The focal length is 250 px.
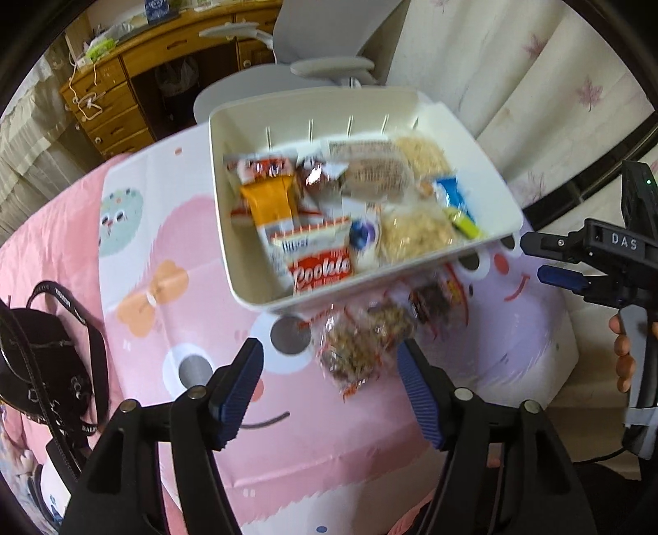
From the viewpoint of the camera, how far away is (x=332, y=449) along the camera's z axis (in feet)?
0.726

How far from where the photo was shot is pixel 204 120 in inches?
23.96

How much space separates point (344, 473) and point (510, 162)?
0.543 m

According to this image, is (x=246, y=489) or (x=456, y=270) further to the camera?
(x=456, y=270)

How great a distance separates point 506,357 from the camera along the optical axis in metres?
0.268

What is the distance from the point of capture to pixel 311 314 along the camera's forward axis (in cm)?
26.2

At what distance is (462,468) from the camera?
1.73 inches

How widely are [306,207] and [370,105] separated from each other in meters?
0.198

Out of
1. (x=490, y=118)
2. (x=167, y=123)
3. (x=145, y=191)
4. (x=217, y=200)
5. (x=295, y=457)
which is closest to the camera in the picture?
(x=217, y=200)

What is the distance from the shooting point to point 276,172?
0.238 m

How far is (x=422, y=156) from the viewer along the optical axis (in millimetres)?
310

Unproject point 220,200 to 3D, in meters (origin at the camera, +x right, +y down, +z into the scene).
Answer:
(-0.093, -0.069, 0.200)

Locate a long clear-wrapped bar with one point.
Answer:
[376, 173]

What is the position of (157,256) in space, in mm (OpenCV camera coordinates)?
(-210, -29, 263)

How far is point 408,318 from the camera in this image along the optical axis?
0.252 metres

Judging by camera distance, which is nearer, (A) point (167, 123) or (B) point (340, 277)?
(B) point (340, 277)

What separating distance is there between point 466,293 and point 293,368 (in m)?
0.225

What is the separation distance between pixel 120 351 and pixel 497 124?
26.52 inches
